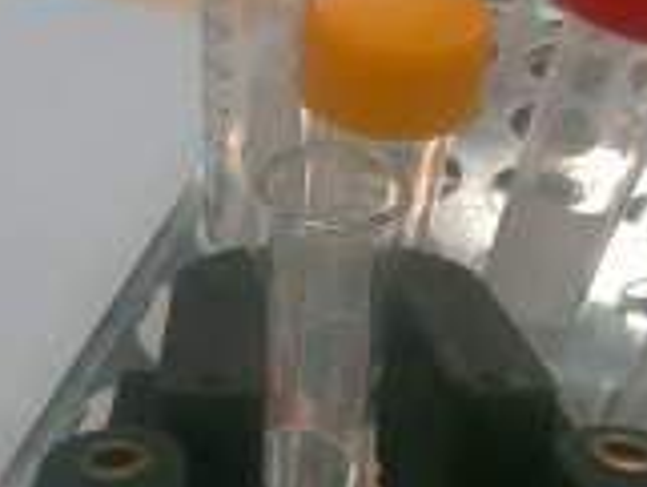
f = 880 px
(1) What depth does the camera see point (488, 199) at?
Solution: 16.1 cm
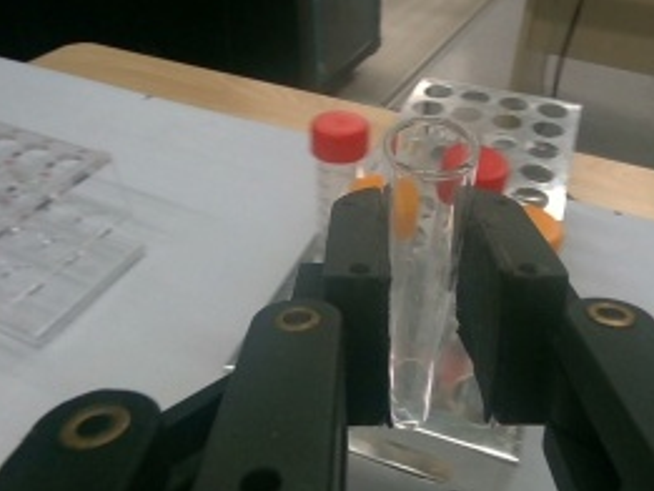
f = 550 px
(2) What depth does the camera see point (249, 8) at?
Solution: 145.0 cm
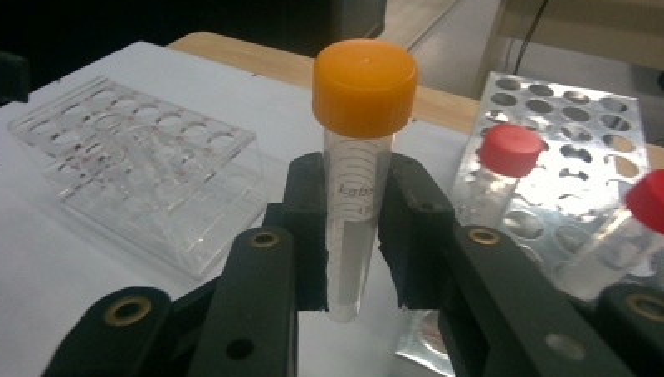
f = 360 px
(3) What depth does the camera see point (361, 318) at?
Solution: 22.5 cm
